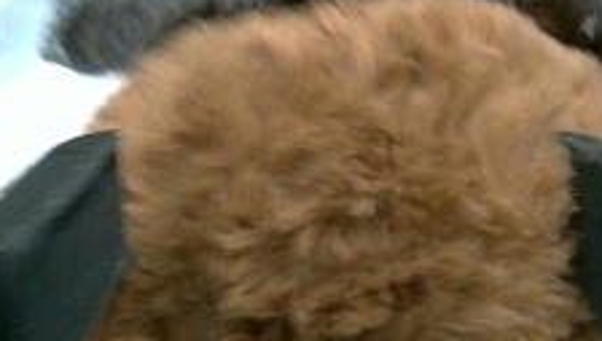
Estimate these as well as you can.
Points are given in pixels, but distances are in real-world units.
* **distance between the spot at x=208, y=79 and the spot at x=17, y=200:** 1.4 in
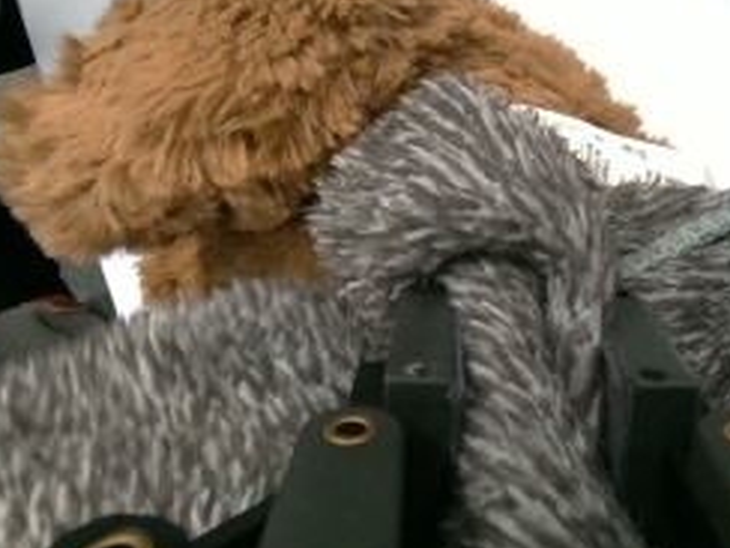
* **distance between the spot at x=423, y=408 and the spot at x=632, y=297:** 1.5 in
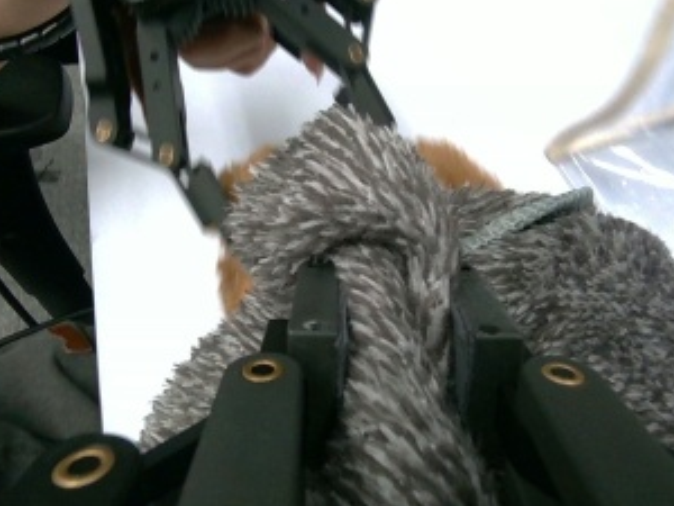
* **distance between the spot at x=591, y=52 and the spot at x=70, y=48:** 15.9 in
